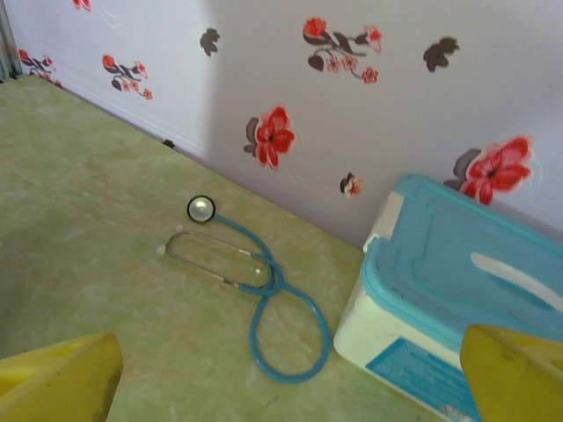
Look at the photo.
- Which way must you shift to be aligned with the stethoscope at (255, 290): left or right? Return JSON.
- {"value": "left"}
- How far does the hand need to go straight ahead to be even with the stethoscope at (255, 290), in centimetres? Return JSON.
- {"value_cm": 32.2}
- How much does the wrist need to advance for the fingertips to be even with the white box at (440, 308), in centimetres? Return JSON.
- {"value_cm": 18.6}
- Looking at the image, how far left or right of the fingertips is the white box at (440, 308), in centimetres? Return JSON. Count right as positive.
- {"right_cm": 14.6}
